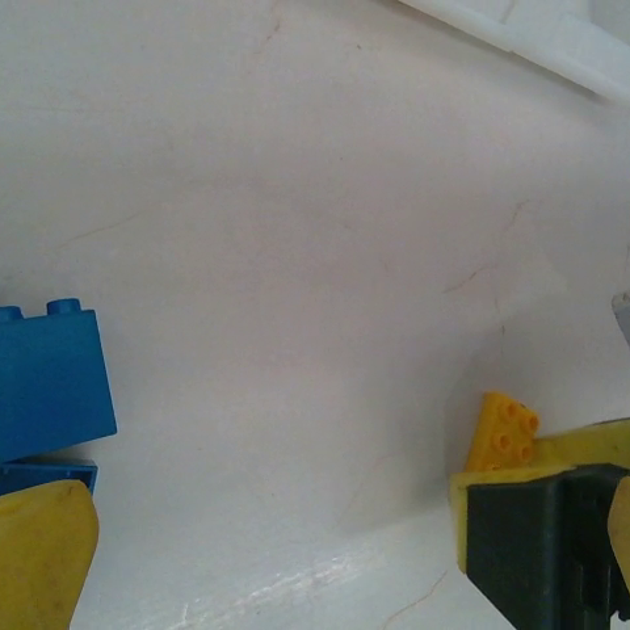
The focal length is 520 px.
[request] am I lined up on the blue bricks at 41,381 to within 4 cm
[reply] No.
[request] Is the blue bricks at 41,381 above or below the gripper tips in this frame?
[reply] Above.
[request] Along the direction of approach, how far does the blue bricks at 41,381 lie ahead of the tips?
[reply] 5.2 cm.
